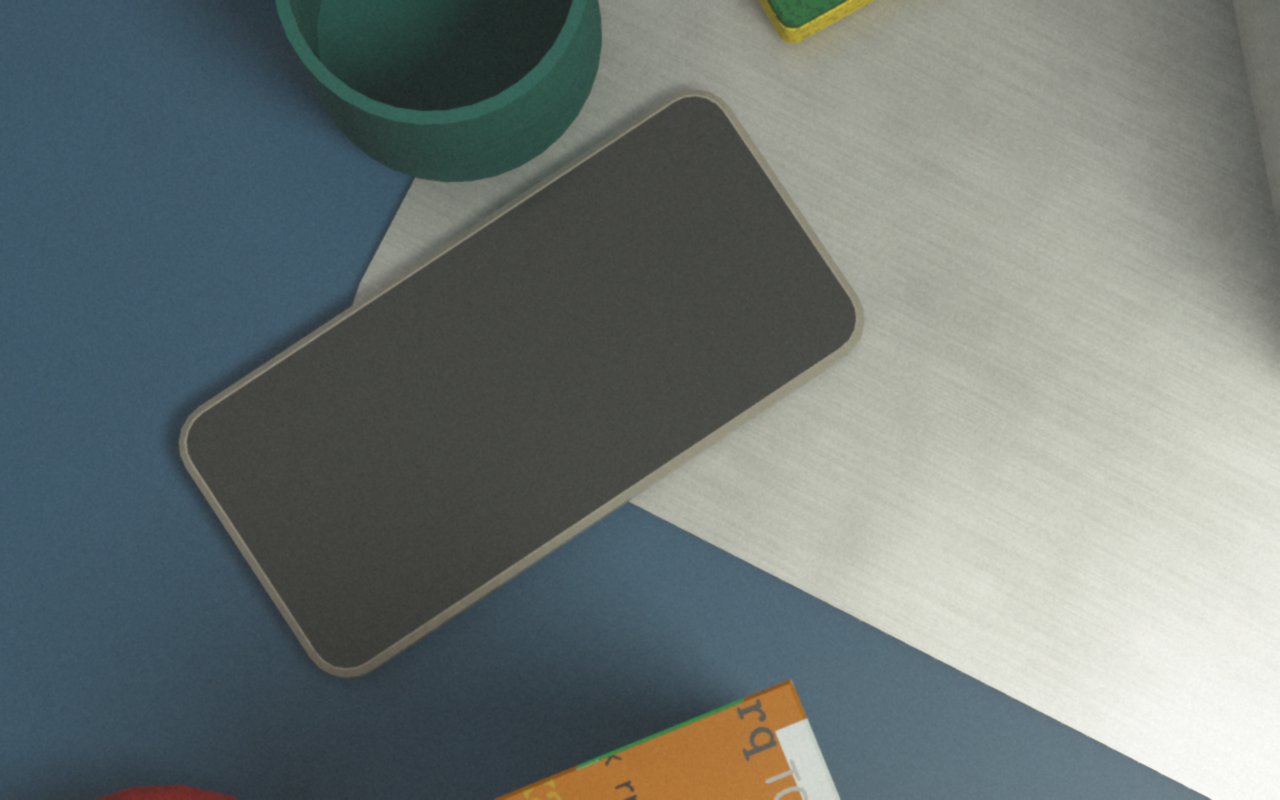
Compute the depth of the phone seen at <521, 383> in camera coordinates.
105.3 cm

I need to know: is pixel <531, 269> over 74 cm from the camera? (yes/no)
yes

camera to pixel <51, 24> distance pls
107.7 cm

